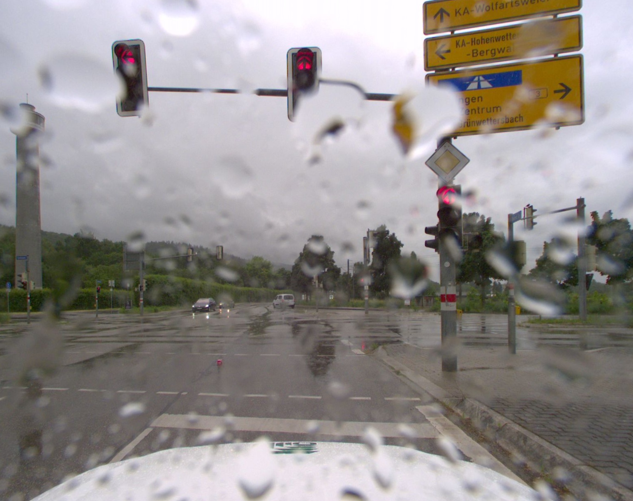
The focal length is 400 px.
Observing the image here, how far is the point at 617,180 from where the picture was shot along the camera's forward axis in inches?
318

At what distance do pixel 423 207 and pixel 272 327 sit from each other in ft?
38.1

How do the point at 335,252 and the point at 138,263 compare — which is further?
the point at 335,252

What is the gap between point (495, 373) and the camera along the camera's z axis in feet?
24.1

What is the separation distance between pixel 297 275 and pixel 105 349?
43.6 meters

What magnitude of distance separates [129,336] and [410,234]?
11.1 m

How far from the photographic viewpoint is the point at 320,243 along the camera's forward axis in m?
54.0

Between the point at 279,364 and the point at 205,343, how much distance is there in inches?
182

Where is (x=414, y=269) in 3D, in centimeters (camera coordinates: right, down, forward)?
(185, 38, 797)

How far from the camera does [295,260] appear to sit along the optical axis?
65303mm

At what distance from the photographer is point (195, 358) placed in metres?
9.07

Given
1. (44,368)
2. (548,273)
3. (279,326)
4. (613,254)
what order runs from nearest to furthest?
(44,368) < (279,326) < (613,254) < (548,273)

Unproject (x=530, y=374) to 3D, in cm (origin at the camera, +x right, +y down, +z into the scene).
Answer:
(374, 218, 729)

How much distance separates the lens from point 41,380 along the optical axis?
671cm

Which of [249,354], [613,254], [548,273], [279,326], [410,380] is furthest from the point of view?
[548,273]

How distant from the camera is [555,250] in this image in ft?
177

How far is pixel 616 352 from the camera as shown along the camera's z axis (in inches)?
403

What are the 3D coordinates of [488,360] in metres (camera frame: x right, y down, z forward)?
(3.63, 2.36, 8.76)

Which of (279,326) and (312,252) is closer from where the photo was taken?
(279,326)

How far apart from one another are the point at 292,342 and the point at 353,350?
241 centimetres

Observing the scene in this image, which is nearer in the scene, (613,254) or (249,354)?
(249,354)

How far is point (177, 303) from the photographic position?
45.8 metres

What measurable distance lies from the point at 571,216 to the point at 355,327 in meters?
11.0
